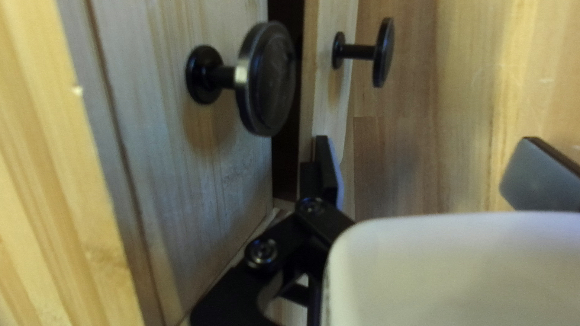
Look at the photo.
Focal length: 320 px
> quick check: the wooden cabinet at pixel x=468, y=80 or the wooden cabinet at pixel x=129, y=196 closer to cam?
The wooden cabinet at pixel x=129, y=196
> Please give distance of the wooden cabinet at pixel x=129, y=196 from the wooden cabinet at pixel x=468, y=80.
18.0 cm
